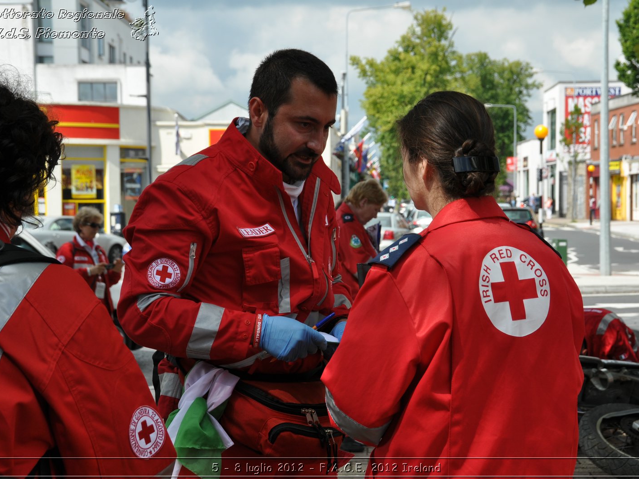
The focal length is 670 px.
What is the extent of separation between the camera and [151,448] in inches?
55.1

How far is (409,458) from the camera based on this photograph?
157 cm

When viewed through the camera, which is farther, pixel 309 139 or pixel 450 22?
pixel 450 22

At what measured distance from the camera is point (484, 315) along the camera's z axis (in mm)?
1570

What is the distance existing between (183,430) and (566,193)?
57834 millimetres

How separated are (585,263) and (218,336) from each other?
19.1 metres

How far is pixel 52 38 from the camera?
406cm

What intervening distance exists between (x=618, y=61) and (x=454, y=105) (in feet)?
108

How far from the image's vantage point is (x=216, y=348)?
6.79ft

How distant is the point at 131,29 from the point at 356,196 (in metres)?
3.50

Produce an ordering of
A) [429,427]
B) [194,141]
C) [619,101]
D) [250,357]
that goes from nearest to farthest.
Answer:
[429,427] < [250,357] < [194,141] < [619,101]

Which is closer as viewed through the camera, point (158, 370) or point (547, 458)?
point (547, 458)

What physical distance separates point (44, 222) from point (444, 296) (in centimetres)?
1959

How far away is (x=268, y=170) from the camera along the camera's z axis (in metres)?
2.31

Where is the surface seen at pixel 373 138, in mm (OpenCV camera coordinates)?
(3017, -5679, 37906)

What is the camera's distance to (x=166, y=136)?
105ft

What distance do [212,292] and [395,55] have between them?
3295cm

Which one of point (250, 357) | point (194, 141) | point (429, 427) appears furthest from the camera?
point (194, 141)

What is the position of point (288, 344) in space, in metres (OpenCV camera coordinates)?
(-0.09, 0.32, 2.07)

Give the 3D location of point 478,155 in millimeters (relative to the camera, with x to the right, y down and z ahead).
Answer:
(401, -213, 1698)

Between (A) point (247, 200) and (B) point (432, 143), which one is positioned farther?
(A) point (247, 200)

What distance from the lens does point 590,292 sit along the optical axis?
44.0 feet

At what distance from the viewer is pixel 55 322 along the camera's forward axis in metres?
1.28
